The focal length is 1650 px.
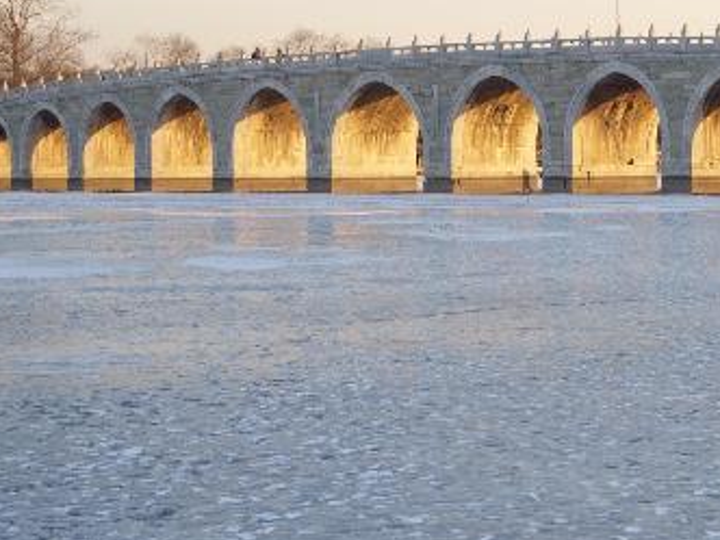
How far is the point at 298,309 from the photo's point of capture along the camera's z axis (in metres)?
16.0

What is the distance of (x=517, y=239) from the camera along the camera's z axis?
92.8 feet

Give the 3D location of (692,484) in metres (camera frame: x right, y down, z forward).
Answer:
(1.46, 0.94, 7.14)

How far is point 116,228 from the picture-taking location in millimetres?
34610

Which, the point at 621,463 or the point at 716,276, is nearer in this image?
the point at 621,463

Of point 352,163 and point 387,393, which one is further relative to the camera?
point 352,163

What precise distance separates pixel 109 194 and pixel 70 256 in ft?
146

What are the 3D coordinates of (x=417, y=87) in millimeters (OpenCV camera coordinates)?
(2354, -7358, 67322)

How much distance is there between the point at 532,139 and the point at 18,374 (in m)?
61.5

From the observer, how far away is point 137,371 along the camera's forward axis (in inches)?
451

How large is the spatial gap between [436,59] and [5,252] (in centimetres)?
4175

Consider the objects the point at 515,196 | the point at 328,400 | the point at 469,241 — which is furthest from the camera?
the point at 515,196

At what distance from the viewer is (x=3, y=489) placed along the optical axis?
7536 millimetres

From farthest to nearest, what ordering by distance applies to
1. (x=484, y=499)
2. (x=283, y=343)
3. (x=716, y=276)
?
(x=716, y=276) → (x=283, y=343) → (x=484, y=499)

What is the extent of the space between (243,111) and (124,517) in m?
67.7

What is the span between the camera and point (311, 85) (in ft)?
234

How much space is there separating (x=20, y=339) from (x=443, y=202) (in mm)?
37411

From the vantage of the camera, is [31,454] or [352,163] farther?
[352,163]

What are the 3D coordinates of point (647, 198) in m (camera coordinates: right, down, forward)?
(9.35, -2.35, 53.37)

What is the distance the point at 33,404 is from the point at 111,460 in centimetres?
206

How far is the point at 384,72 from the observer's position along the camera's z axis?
6827cm

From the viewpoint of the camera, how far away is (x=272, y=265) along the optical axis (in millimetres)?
22612

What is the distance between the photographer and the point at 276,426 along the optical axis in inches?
356
